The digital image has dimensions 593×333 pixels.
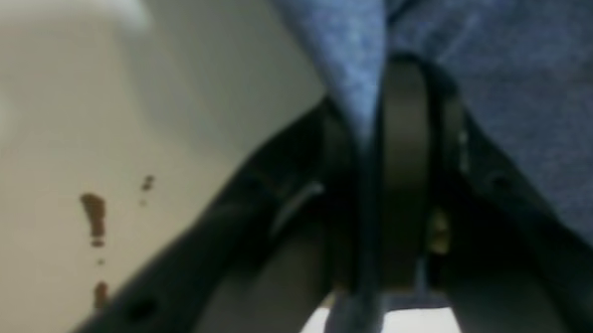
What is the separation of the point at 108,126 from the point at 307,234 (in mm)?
47

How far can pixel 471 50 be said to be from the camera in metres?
0.111

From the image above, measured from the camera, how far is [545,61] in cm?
11.4

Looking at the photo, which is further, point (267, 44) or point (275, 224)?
point (267, 44)

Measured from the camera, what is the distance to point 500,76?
11.4cm

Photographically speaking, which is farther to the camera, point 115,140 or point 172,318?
point 115,140

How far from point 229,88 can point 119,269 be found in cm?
4.1

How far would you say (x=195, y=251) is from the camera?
0.075m

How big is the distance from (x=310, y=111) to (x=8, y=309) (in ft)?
0.218

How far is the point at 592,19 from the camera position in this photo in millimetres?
114

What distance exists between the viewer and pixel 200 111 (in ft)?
0.372

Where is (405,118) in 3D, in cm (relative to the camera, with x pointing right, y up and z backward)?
(1.9, 0.8, -9.1)

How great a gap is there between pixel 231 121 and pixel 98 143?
2.5cm

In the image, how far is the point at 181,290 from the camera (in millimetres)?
69

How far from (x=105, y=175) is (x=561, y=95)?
10.0 cm

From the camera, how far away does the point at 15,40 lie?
0.104 meters

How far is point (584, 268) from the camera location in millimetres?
64

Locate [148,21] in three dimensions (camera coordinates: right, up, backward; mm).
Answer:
(-28, 28, -109)

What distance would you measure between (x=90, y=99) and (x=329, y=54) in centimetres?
4.7

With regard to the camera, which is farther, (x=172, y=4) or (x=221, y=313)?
(x=172, y=4)

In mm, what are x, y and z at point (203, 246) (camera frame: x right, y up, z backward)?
(-12, -10, -76)
